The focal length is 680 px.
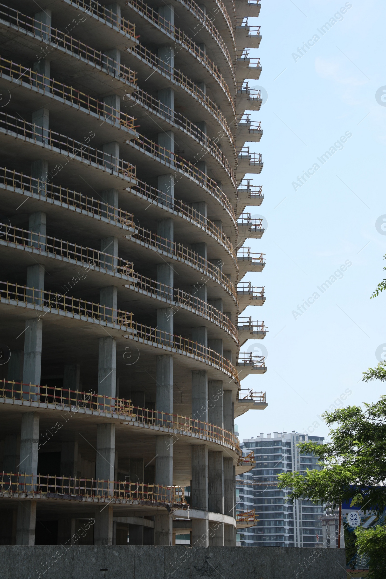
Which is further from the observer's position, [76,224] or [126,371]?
[126,371]

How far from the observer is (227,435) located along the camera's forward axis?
4753cm

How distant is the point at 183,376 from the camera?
1834 inches

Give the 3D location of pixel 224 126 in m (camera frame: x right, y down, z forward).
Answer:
(2.33, -12.05, 50.06)

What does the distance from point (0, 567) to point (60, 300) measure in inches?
894

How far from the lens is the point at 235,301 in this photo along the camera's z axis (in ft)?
169

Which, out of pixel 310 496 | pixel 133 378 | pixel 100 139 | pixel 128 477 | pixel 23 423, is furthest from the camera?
pixel 128 477

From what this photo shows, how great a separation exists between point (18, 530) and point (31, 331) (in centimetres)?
891

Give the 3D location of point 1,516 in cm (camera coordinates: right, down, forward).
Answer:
(-1222, 1447, 4319)

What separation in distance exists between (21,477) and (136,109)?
21936 millimetres

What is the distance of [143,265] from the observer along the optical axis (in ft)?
139

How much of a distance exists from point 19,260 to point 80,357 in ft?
32.5

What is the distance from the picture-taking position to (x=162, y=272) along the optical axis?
41125 mm

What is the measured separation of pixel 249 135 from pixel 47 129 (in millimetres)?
34512

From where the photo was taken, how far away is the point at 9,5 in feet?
115

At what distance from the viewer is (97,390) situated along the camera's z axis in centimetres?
5028

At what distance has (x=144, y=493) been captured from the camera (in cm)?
3747

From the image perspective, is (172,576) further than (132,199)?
No

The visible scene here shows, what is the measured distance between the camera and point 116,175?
36.0 m

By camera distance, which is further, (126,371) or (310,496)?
(126,371)

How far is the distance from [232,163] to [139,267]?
18.4 metres

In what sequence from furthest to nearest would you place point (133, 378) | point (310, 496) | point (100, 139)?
1. point (133, 378)
2. point (100, 139)
3. point (310, 496)

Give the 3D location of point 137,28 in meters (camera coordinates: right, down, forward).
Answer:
(-3.39, -15.90, 41.31)
